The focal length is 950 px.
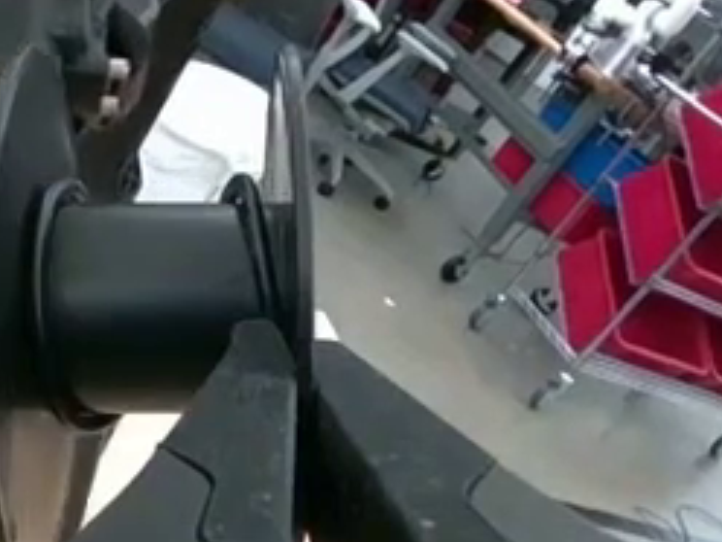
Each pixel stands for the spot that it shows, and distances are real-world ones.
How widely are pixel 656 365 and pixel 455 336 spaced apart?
2.305ft

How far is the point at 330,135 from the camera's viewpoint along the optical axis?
159.21 inches

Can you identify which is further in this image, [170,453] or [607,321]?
[607,321]

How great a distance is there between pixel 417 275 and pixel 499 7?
1.210 meters

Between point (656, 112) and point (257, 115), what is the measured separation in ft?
6.367

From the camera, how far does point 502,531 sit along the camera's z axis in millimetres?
67

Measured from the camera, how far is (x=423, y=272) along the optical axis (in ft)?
12.491

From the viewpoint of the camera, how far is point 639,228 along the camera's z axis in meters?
3.384

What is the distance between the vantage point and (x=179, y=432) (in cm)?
7.8

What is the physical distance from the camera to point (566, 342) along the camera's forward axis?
3454 mm

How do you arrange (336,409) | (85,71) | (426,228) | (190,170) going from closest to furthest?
(336,409)
(85,71)
(190,170)
(426,228)

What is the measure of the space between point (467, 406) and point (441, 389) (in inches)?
3.79

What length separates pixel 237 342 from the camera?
0.101 metres

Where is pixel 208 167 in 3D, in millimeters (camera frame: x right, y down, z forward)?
(-315, -211, 1897)

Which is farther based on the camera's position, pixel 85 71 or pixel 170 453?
pixel 85 71

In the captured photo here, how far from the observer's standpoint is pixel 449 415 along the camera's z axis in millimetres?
2981

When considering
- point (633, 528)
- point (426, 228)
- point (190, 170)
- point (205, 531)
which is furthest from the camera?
point (426, 228)

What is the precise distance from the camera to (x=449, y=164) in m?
4.933

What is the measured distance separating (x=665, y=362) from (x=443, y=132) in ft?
5.631

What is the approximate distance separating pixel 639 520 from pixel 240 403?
331.6cm

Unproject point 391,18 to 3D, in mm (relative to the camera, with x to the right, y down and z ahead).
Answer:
(110, -990, 3714)

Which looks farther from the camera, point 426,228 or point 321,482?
point 426,228

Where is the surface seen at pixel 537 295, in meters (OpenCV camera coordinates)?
(0.661, 0.090, 3.823)
